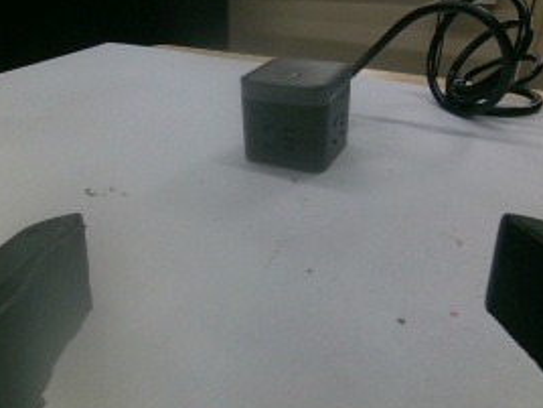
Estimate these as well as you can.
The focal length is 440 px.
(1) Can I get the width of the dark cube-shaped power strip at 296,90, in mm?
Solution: 68 mm
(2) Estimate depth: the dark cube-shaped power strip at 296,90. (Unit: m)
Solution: 0.261 m
